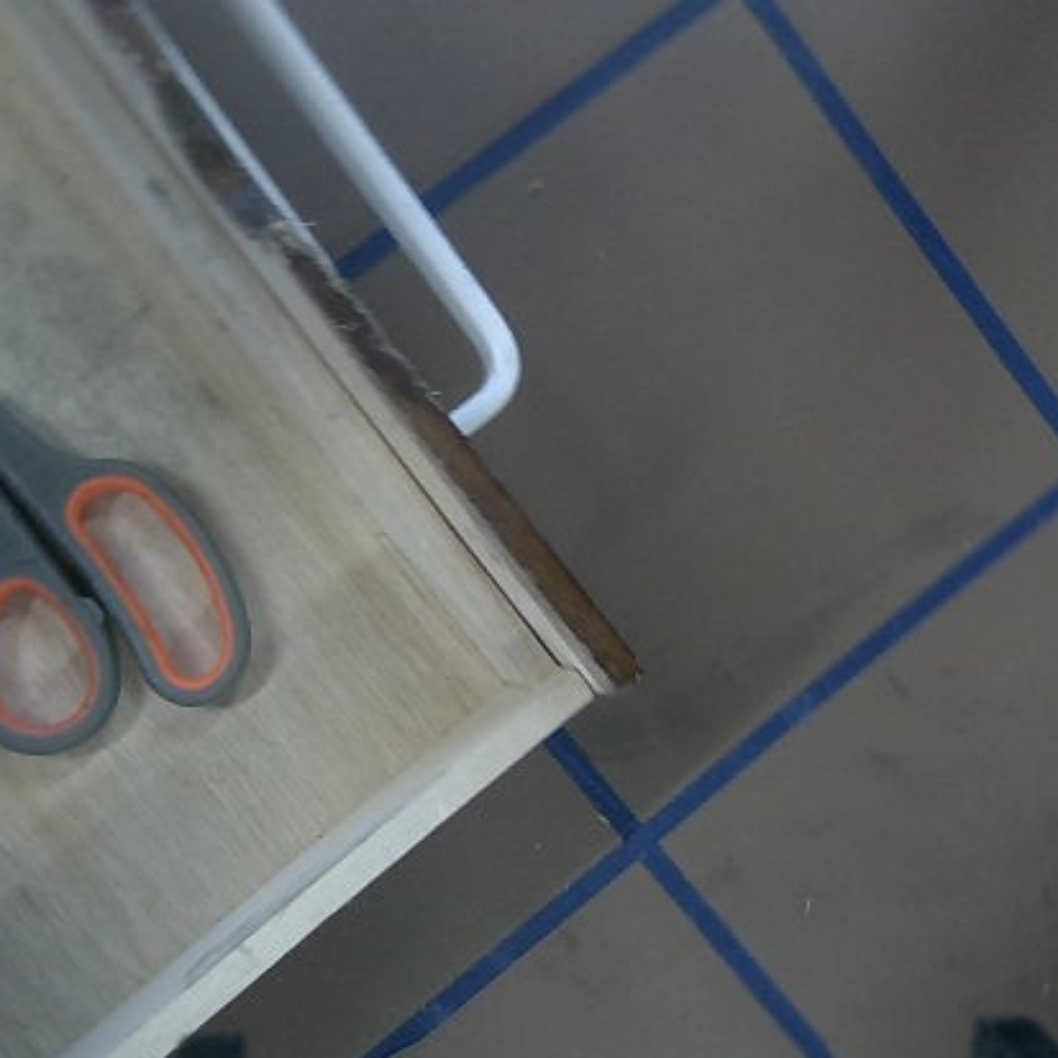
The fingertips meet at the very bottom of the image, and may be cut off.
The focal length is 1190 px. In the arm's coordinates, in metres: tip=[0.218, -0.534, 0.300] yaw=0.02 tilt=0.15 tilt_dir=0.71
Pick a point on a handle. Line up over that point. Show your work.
Handle: at (37, 667)
Where the gripper would land: (457, 752)
Error right in the picture ≈ -0.123 m
Error up in the picture ≈ 0.044 m
Picture right, in the arm's axes = (cos(yaw), sin(yaw)) = (cos(0.02), sin(0.02)) = (1.000, 0.020)
Picture up, in the arm's axes = (-sin(yaw), cos(yaw)) = (-0.020, 1.000)
Move = error right × picture right + error up × picture up = -0.123 × (1.000, 0.020) + 0.044 × (-0.020, 1.000) = (-0.124, 0.042) m
Goal = tip + move = (0.218, -0.534) + (-0.124, 0.042) = (0.094, -0.492) m
Length of the move = √((-0.124)² + 0.042²) = 0.131 m
Lined up before the move (within 0.02 m)? 0.131 ≥ 0.02, so no
